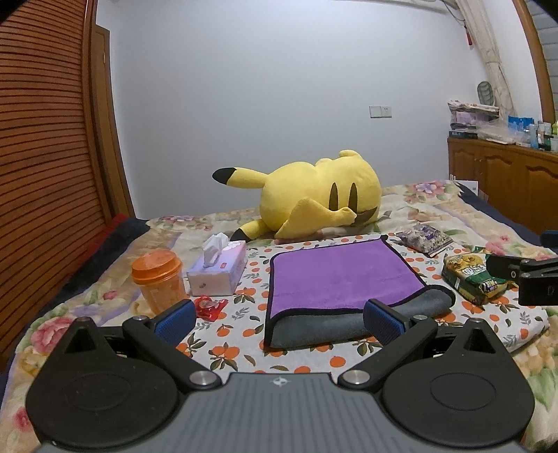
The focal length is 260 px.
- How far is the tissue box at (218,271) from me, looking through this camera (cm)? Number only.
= 47.9
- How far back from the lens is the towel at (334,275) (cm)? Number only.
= 50.8
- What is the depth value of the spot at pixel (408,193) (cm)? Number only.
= 102.1
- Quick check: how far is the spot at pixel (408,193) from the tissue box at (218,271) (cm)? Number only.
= 90.4
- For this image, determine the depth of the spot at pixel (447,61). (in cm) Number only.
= 139.6
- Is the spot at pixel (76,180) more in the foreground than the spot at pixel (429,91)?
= Yes.
